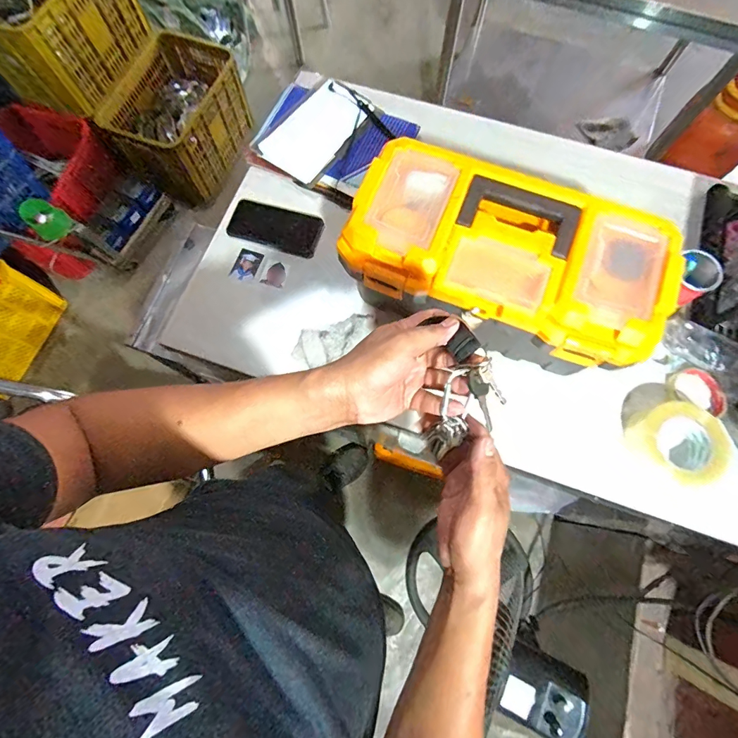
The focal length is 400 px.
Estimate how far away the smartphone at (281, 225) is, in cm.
74.5
